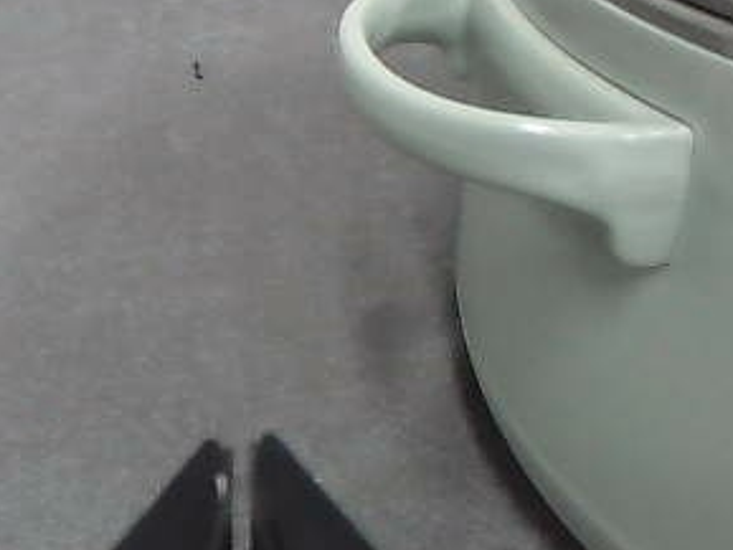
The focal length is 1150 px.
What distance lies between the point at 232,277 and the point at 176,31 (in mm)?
190

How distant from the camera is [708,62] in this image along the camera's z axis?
0.167 m

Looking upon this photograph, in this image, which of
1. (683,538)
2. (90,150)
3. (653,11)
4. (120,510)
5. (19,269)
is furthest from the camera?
(90,150)

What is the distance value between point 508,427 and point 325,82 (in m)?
0.227

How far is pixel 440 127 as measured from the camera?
0.591 feet

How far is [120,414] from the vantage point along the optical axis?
0.308m

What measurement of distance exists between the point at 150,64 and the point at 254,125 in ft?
0.246

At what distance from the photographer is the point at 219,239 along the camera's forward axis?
0.372 meters

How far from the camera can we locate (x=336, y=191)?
0.393 metres

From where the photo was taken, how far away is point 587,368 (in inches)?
8.74

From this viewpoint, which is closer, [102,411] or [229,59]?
[102,411]

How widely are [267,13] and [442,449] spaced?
0.914 feet

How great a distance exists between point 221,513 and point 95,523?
18.0 centimetres

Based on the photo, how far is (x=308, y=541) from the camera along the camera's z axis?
0.341 feet

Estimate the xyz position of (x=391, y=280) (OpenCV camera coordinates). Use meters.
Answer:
(0.008, 0.001, 0.353)

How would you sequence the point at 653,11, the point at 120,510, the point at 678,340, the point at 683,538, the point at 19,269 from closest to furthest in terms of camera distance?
the point at 653,11 → the point at 678,340 → the point at 683,538 → the point at 120,510 → the point at 19,269

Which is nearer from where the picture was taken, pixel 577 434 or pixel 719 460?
pixel 719 460

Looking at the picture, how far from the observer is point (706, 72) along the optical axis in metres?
0.168

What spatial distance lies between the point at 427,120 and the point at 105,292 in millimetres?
193

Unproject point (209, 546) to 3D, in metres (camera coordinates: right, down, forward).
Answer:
(-0.014, 0.024, 0.102)

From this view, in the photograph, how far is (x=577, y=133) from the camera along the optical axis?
0.174 metres

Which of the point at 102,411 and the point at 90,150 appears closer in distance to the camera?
the point at 102,411

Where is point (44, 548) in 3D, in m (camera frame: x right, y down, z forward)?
(-0.076, 0.065, 0.272)
